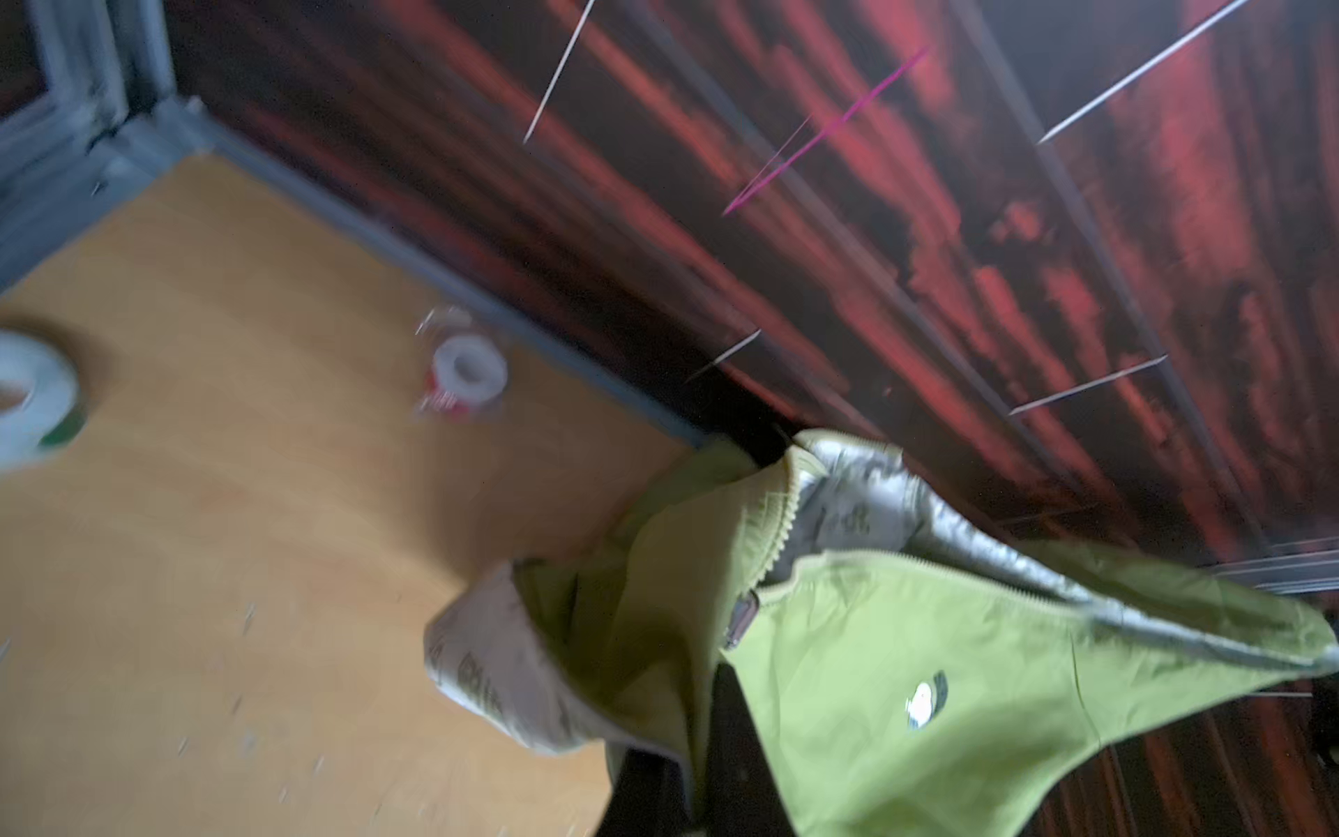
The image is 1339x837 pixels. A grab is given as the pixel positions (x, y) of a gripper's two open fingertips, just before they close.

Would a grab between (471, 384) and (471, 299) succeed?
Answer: No

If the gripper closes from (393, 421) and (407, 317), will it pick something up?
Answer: No

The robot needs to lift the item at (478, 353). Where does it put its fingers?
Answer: [[418, 354], [505, 406]]

